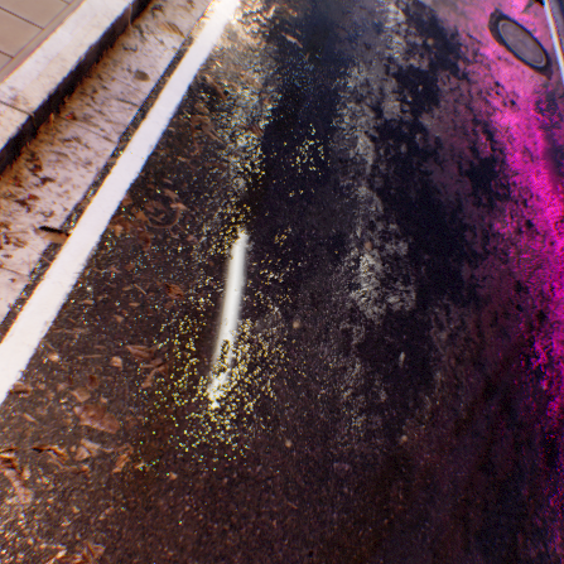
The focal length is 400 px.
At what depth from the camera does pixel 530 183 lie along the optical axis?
15.4ft

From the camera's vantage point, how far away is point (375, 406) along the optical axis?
2.65 m

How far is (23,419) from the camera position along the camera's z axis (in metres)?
2.00

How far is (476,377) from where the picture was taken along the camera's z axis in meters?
3.07

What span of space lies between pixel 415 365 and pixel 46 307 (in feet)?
7.82

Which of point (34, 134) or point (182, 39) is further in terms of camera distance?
point (182, 39)

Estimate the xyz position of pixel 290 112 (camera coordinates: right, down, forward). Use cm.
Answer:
(9, -151, 364)

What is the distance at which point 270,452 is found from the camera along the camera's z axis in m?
2.30

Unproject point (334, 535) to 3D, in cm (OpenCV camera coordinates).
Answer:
(30, 142, 222)

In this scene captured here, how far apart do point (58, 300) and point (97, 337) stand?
29 centimetres

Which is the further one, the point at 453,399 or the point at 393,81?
the point at 393,81

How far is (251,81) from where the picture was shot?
11.9ft

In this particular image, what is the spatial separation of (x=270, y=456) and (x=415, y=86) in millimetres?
4376

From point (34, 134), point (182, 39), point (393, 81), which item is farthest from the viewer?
point (393, 81)

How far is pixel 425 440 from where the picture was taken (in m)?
2.67

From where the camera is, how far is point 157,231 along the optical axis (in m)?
2.67

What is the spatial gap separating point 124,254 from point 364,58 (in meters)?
3.59

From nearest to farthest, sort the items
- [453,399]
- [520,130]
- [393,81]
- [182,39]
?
[453,399]
[182,39]
[393,81]
[520,130]

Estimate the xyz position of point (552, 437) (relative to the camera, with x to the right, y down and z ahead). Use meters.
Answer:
(2.19, 1.26, 3.08)

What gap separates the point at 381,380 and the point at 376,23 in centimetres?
451

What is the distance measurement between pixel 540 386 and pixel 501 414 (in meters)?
0.60

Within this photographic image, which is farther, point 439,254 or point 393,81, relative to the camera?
point 393,81

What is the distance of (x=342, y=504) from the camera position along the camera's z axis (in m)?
2.31
